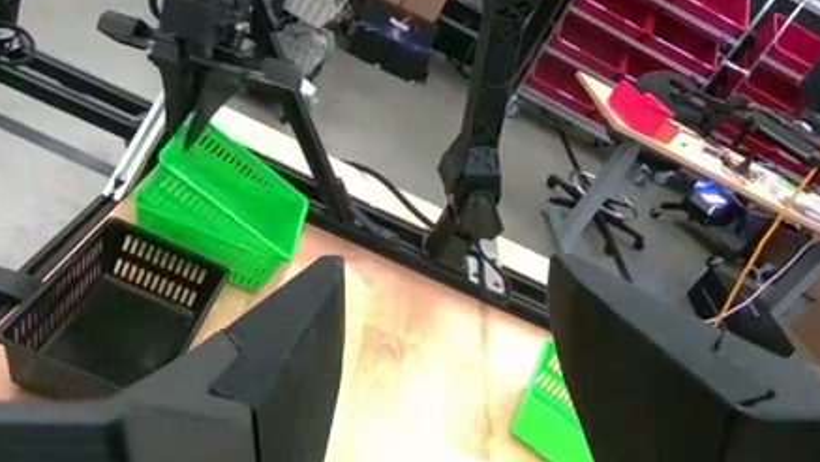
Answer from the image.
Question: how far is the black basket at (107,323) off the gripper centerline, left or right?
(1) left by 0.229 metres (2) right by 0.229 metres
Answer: 1

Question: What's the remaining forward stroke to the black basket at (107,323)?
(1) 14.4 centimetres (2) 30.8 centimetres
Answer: 2

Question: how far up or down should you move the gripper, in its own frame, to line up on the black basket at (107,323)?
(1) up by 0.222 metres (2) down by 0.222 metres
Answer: 2

